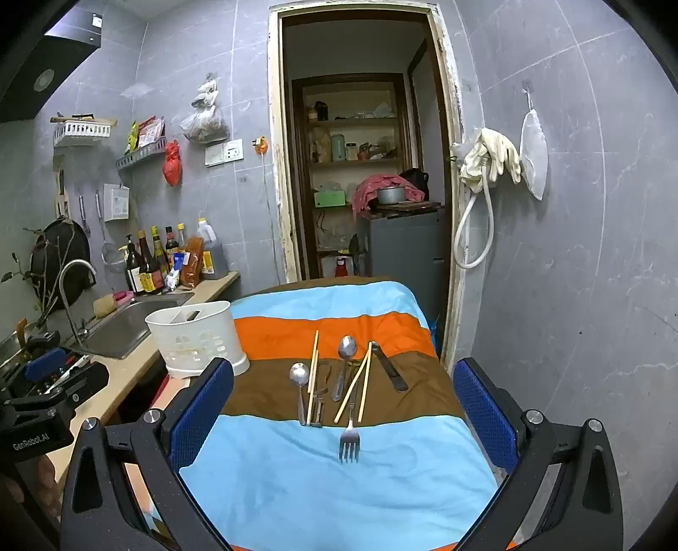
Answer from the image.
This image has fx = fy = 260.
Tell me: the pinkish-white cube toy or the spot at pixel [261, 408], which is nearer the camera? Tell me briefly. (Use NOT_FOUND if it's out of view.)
NOT_FOUND
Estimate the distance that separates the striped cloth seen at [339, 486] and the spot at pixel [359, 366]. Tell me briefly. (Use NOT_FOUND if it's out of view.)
My estimate is 9.0 inches.
